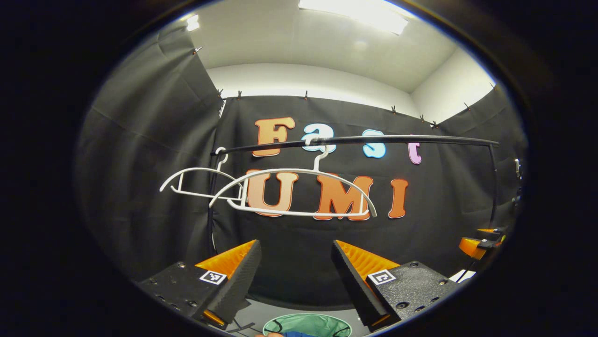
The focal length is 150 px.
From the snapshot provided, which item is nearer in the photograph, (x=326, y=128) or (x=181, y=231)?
(x=181, y=231)

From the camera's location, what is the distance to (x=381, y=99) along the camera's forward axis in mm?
1755

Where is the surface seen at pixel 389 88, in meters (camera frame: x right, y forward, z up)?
(1.540, 1.839, 1.588)

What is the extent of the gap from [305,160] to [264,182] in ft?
0.980

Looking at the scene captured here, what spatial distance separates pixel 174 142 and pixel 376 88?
2607 millimetres

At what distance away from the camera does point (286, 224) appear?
83.8 cm

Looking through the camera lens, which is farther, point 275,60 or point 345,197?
point 275,60

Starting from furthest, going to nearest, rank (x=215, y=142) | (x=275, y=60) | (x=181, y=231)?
1. (x=275, y=60)
2. (x=215, y=142)
3. (x=181, y=231)

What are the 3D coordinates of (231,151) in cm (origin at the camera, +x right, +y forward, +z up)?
(-21.4, 44.0, 7.0)

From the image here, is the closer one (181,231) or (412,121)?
(181,231)

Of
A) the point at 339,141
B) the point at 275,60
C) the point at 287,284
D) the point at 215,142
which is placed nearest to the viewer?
the point at 339,141

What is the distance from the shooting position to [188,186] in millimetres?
719

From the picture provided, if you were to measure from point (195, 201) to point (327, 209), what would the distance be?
0.832 m

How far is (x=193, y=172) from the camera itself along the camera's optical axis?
780 mm

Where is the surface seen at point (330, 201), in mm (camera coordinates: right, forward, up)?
(185, 852, -204)

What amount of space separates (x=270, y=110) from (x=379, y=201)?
1.078 m

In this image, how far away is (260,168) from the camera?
0.920 meters

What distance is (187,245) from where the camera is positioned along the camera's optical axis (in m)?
0.621

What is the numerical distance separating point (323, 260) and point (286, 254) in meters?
0.242

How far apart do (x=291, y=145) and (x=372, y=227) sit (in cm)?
82.6

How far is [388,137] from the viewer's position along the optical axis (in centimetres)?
25.9

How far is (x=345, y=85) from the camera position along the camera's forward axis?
1.771 metres

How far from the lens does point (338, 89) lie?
1.753 meters
